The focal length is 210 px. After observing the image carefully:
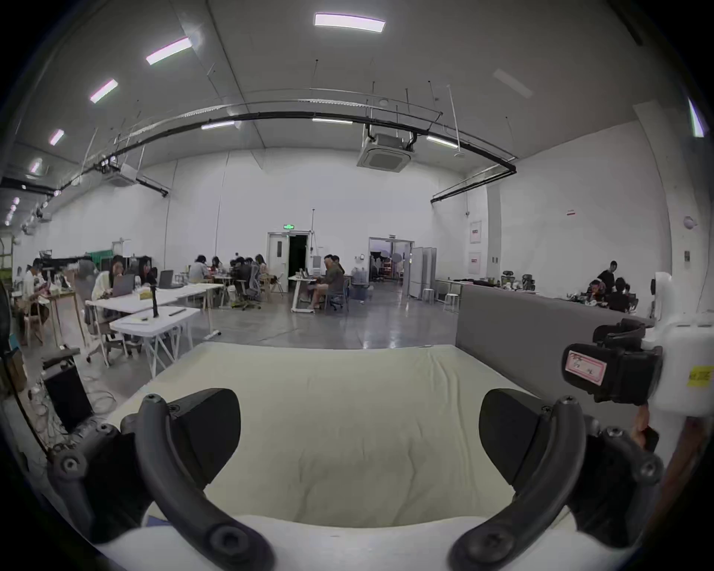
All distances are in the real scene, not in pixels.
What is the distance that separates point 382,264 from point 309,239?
2.976 metres

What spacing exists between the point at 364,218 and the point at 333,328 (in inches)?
189.89

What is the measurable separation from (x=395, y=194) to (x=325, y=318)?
552.5cm

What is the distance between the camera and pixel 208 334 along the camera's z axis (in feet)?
8.406

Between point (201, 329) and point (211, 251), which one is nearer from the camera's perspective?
point (201, 329)

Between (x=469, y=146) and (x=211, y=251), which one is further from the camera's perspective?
(x=211, y=251)

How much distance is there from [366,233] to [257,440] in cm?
718.3

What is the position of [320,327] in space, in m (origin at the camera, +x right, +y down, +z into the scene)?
(-0.630, 0.715, 3.560)

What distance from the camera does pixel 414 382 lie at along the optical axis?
1034 mm

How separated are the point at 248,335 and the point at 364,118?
4.060 meters

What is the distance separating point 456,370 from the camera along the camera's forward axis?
45.09 inches

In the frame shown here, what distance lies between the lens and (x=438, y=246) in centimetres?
782.7

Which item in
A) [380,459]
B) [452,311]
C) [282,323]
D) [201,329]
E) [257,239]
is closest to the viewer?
[380,459]

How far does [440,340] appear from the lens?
10.511ft

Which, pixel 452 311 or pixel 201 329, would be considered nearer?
pixel 201 329

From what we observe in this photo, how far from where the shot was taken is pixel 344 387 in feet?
3.233

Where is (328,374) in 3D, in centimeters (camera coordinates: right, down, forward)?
(-16.1, 49.1, 110.9)

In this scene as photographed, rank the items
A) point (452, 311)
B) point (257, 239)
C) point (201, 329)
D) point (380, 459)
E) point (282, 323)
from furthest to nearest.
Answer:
point (257, 239), point (452, 311), point (282, 323), point (201, 329), point (380, 459)

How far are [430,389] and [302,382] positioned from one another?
65.7cm

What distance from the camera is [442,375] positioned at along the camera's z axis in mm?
1094

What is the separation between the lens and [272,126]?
4935 mm

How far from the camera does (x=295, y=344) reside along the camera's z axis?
2736 millimetres

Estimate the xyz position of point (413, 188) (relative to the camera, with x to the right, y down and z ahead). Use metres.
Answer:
(2.144, -3.757, 7.409)
